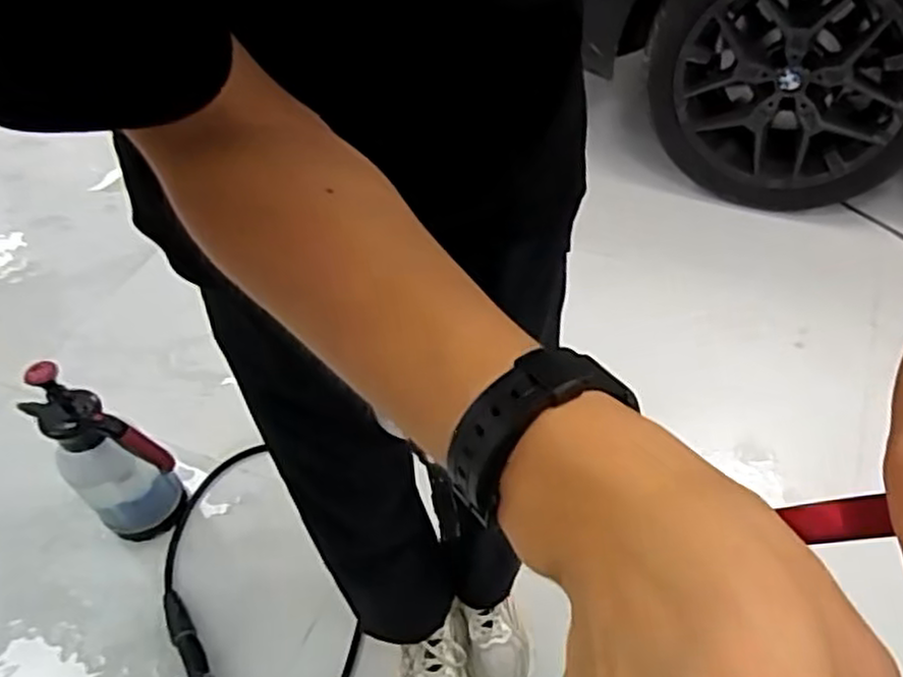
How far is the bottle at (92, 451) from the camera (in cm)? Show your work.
Edges: (23, 377), (184, 505)
True size ≈ 32.7 cm
Size in the image = √((184 - 23)² + (505 - 377)²) = 206 px
Focal length ≈ 730 px
Depth = focal length × true size / size in the image = 730 × 32.7 / 206 = 115.9 cm
